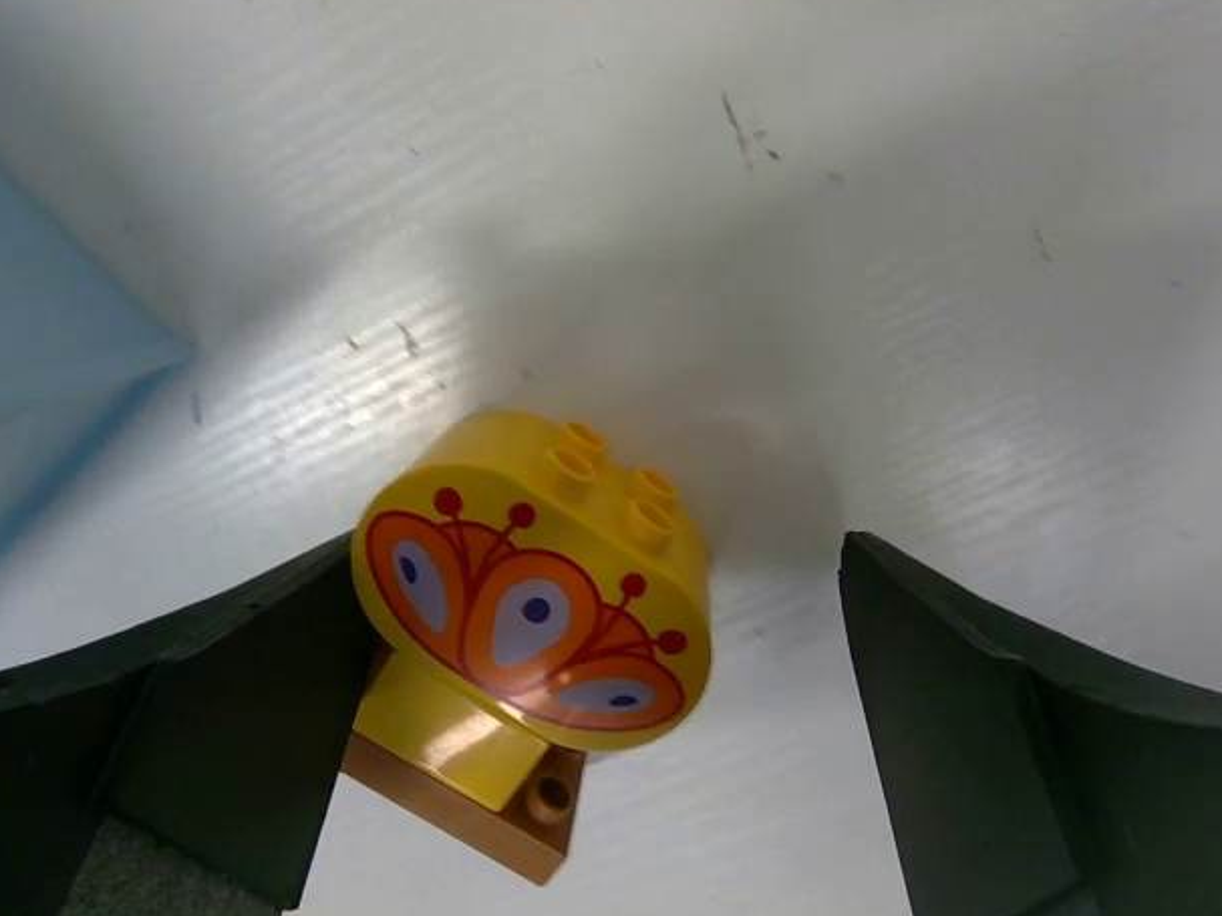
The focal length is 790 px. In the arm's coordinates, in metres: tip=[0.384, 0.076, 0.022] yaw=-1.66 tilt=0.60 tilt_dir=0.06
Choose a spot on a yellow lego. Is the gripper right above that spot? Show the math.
Yellow lego: at (534, 586)
Where the gripper would land: (610, 550)
Offset right in the picture ≈ -0.006 m
Offset up in the picture ≈ 0.009 m (measured in the arm's xy plane; from this camera angle, the point appears below the landing spot)
Picture right, in the arm's axes = (cos(yaw), sin(yaw)) = (cos(-1.66), sin(-1.66)) = (-0.089, -0.996)
Picture up, in the arm's axes = (-sin(yaw), cos(yaw)) = (0.996, -0.089)
Move = offset right × picture right + offset up × picture up = -0.006 × (-0.089, -0.996) + 0.009 × (0.996, -0.089) = (0.009, 0.005) m
Target = tip + move = (0.384, 0.076) + (0.009, 0.005) = (0.393, 0.081) m
Length of the move = √(0.009² + 0.005²) = 0.010 m
Lined up (within 0.02 m)? 0.010 < 0.02, so yes
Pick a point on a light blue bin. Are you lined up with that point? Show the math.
Light blue bin: at (51, 365)
Where the gripper would land: (610, 550)
Offset right in the picture ≈ -0.084 m
Offset up in the picture ≈ 0.039 m
Picture right, in the arm's axes = (cos(yaw), sin(yaw)) = (cos(-1.66), sin(-1.66)) = (-0.089, -0.996)
Picture up, in the arm's axes = (-sin(yaw), cos(yaw)) = (0.996, -0.089)
Move = offset right × picture right + offset up × picture up = -0.084 × (-0.089, -0.996) + 0.039 × (0.996, -0.089) = (0.046, 0.080) m
Target = tip + move = (0.384, 0.076) + (0.046, 0.080) = (0.430, 0.156) m
Length of the move = √(0.046² + 0.080²) = 0.092 m
Lined up (within 0.02 m)? 0.092 ≥ 0.02, so no
